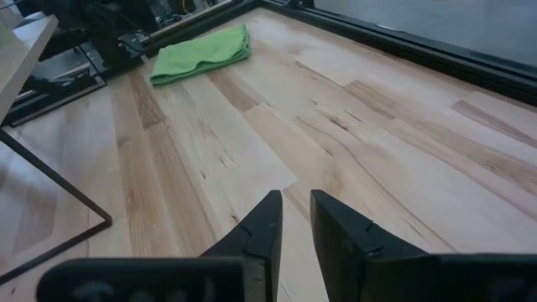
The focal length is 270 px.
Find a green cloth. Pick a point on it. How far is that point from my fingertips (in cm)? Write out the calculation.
Where the fingertips would meet: at (295, 198), depth ≈ 10.9 cm
Green cloth: at (189, 58), depth ≈ 52.9 cm
Ahead = object depth − fingertip depth = 52.9 − 10.9 = 42.0 cm
Right of the fingertips ≈ -16.7 cm
Down from the fingertips ≈ -20.2 cm
Total distance = √(ahead² + right² + down²) = √(42.0² + (-16.7)² + (-20.2)²) = 49.5 cm
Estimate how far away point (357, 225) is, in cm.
7.3
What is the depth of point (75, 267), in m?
0.035
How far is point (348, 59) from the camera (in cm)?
40.7
